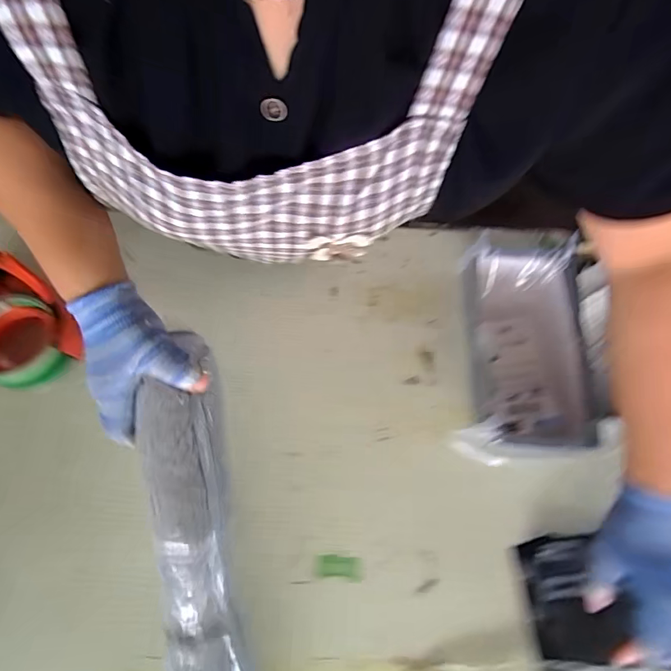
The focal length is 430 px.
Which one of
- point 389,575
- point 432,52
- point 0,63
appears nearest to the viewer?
point 432,52

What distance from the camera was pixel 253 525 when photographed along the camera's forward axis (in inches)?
16.29

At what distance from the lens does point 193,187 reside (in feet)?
0.834

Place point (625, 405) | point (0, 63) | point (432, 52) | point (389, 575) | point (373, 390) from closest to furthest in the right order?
point (432, 52)
point (0, 63)
point (625, 405)
point (389, 575)
point (373, 390)

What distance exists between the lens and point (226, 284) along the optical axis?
1.718ft

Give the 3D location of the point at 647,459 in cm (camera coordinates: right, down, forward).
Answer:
(24.3, 9.6, 33.5)

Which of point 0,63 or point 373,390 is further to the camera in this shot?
point 373,390

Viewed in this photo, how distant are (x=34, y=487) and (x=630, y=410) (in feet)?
1.809

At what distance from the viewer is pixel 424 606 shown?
15.87 inches

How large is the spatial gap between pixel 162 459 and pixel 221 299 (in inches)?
9.02

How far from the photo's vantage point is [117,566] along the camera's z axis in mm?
431

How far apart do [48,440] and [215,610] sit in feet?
0.824

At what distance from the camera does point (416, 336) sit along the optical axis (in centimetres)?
50.1

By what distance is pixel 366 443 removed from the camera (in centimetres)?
45.7

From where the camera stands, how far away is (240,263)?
52.5 cm

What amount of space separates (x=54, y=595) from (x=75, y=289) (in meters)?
0.293

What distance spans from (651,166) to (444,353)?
0.285 meters

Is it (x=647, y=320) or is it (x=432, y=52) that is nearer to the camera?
(x=432, y=52)

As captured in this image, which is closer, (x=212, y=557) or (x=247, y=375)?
(x=212, y=557)

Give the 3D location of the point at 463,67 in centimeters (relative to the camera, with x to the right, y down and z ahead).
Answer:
(6.5, -13.6, 21.8)

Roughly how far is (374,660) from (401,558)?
3.37 inches

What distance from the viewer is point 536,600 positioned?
414 mm

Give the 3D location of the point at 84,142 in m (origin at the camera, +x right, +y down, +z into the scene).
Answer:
(-0.150, -0.116, 0.259)
